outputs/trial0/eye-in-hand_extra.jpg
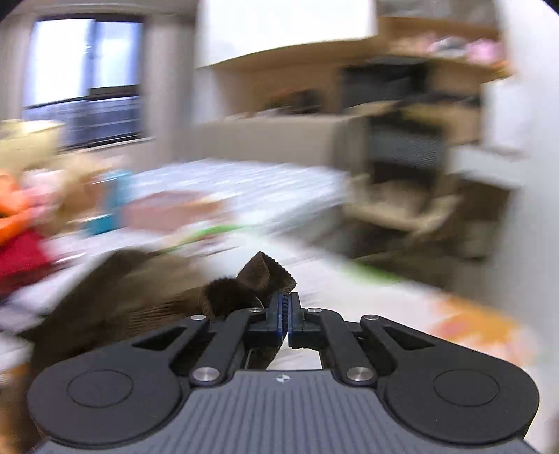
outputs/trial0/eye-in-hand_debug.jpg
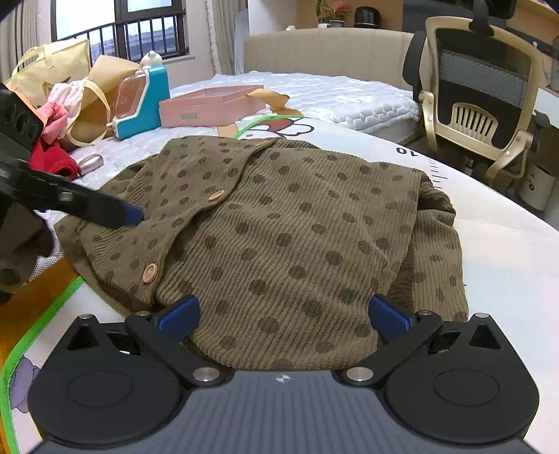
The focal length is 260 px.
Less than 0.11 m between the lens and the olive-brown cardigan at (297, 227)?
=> No
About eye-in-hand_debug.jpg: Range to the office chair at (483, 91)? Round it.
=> 0.6 m
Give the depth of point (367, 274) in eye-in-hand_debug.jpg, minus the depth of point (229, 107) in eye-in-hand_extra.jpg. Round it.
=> -2.1 m
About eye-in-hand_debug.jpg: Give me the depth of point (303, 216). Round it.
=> 0.2 m
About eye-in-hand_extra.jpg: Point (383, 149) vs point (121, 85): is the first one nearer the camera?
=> Yes
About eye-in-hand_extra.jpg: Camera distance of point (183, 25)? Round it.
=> 2.1 m
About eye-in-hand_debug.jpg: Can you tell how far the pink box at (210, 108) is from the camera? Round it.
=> 0.5 m
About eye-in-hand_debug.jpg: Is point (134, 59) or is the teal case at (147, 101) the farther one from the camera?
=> Point (134, 59)
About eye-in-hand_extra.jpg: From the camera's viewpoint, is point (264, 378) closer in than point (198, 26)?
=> Yes
